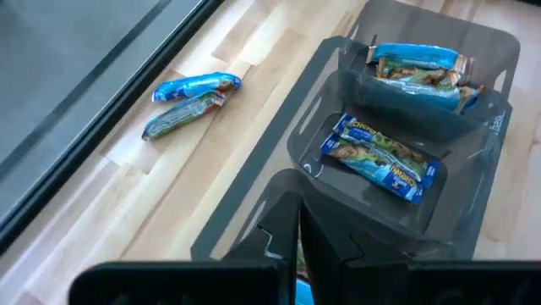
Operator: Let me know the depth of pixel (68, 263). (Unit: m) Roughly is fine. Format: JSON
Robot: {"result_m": 0.34}
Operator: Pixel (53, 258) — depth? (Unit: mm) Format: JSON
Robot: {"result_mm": 339}
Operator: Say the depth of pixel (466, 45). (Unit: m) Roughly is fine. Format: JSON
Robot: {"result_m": 0.37}
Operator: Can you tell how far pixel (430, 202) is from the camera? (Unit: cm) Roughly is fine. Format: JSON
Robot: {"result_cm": 33}
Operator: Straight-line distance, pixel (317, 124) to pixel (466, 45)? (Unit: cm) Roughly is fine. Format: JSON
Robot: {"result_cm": 23}
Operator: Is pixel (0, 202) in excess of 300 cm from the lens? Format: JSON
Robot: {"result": false}
